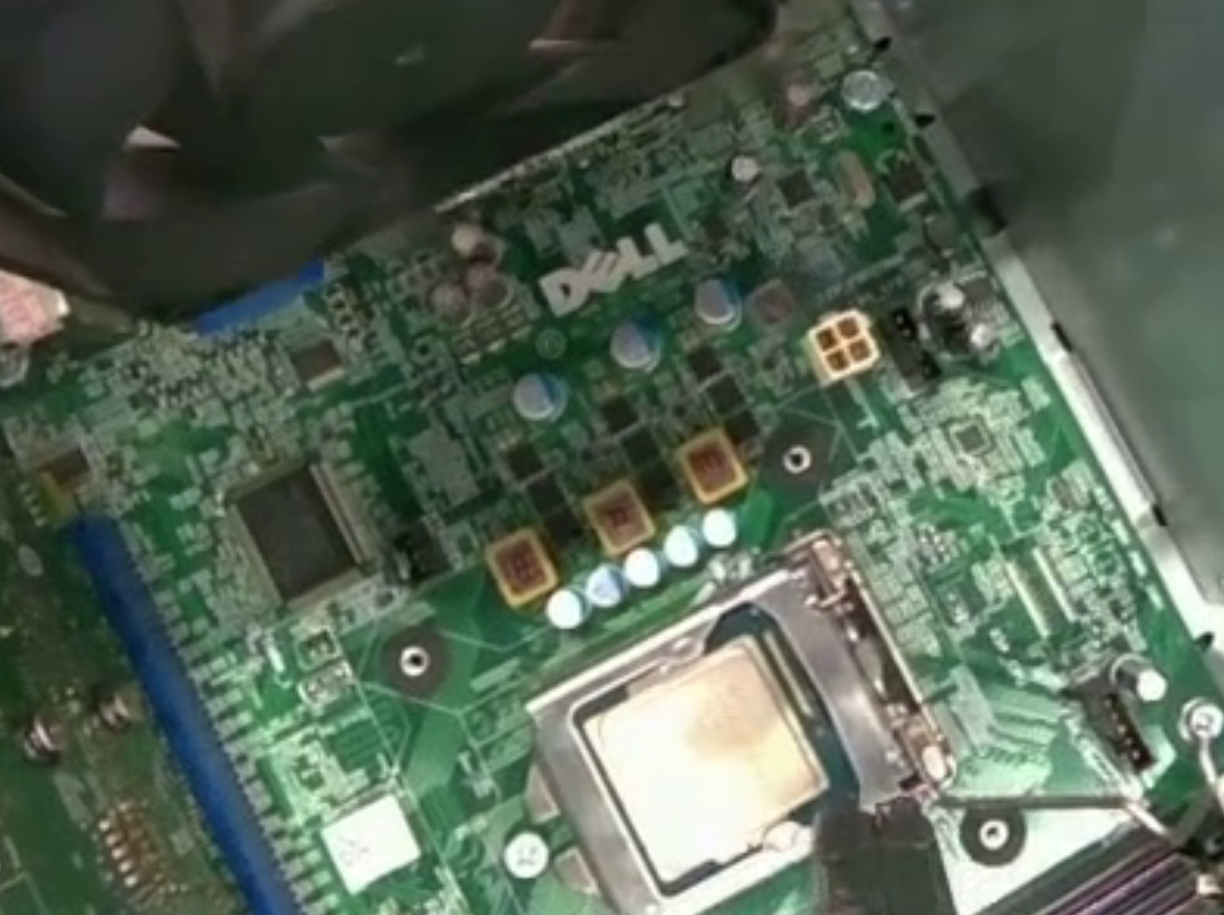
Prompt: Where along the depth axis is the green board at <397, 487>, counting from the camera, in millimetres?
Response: 218 mm.

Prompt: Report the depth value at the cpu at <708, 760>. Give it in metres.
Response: 0.211 m.

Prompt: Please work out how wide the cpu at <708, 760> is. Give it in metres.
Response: 0.034 m.

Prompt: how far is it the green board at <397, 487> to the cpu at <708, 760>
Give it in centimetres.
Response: 7.3 cm.

